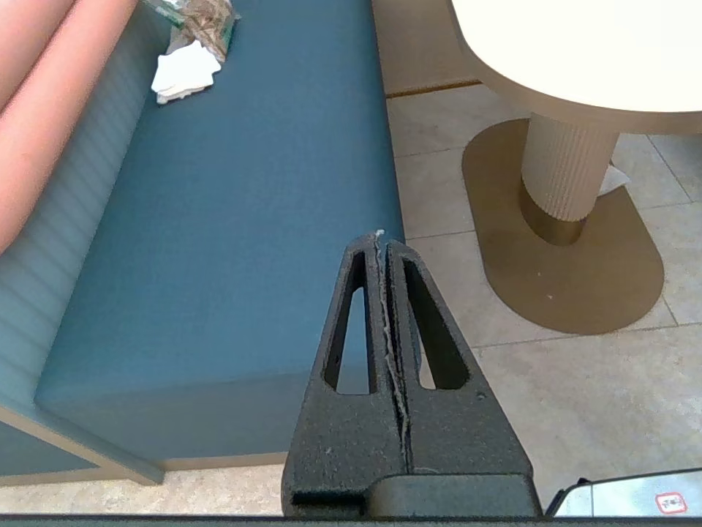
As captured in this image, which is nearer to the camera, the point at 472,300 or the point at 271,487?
the point at 271,487

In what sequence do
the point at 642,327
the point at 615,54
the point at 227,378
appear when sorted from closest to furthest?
the point at 615,54
the point at 227,378
the point at 642,327

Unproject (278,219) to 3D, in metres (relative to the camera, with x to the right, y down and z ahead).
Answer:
(-0.112, -0.067, 0.726)

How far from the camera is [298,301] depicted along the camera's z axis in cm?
63.0

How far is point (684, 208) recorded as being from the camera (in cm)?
117.2

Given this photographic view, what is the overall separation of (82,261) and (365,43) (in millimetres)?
703

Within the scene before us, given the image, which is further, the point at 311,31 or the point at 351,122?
the point at 311,31

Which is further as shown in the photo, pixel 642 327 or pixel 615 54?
pixel 642 327

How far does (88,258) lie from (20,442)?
31.3 centimetres

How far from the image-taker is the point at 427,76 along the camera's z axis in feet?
5.203

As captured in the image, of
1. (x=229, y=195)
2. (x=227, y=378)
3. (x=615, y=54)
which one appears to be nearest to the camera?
(x=615, y=54)

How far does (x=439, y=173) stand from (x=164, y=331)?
0.946 m

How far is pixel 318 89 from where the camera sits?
3.010ft

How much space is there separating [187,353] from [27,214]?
29.4cm

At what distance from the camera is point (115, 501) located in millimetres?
926

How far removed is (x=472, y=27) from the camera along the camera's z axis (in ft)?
1.470

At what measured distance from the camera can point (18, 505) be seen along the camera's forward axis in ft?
3.154

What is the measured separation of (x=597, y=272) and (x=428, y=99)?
78.7 cm

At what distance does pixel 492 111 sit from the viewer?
58.20 inches

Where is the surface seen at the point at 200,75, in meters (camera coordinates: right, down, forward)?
(-0.321, -0.399, 1.004)

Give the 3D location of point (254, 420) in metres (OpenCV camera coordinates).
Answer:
(-0.144, 0.234, 0.699)

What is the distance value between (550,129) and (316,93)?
474 millimetres

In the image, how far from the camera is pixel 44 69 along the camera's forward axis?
709mm
